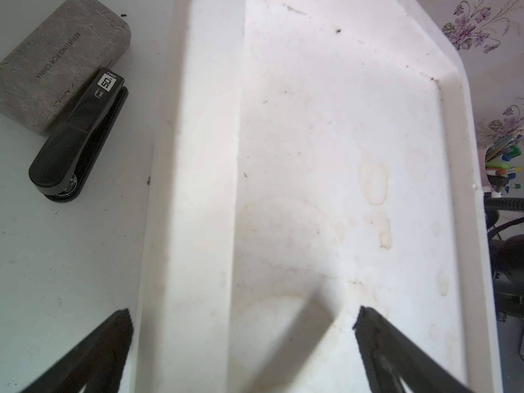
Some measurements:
Along the approach axis only, how far from the fingertips to the grey block near (32, 87)? Spell it out.
twenty centimetres
In the image seen by the wrist camera, must the arm shift upward or downward to aim at the grey block near (32, 87)?
up
hmm, the black stapler near (60, 170)... left of my hand or right?
left
Is the grey block near (32, 87) found on the right side of the jaws from the camera's view?
no
Teleop check — nudging the hand 9.9 centimetres forward, would it still be short of the black stapler near (60, 170)?
yes
